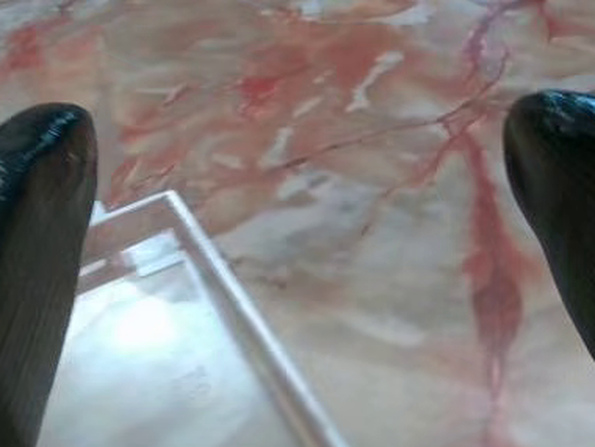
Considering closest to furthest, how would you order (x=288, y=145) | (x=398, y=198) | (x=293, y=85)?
1. (x=398, y=198)
2. (x=288, y=145)
3. (x=293, y=85)

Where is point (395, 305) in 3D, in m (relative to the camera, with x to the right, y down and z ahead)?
(0.033, 0.028, 0.226)

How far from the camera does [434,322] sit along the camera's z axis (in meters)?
0.218

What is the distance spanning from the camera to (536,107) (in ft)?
0.304

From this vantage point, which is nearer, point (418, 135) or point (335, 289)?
point (335, 289)

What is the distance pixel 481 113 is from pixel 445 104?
20mm

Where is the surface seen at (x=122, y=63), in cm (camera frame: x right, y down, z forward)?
(-12.3, -11.2, 43.1)

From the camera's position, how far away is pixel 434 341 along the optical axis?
0.212 meters

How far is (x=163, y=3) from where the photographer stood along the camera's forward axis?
1.735 ft

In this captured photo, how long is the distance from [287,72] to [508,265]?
19.8 centimetres

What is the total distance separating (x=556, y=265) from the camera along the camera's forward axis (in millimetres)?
94

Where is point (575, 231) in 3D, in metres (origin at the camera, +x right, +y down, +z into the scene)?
(0.036, 0.001, 0.087)

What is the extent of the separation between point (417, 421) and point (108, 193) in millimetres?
180

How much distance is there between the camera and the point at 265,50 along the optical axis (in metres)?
0.414

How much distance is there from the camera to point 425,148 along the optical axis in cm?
30.0

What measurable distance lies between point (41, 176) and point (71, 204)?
0.040ft

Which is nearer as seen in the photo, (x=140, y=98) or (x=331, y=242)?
(x=331, y=242)

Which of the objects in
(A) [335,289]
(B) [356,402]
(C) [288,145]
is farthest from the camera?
(C) [288,145]

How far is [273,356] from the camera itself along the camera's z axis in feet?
0.697

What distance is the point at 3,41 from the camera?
0.507 m

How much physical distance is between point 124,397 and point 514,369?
0.395 ft

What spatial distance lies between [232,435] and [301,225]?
0.322ft

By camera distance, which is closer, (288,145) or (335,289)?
(335,289)
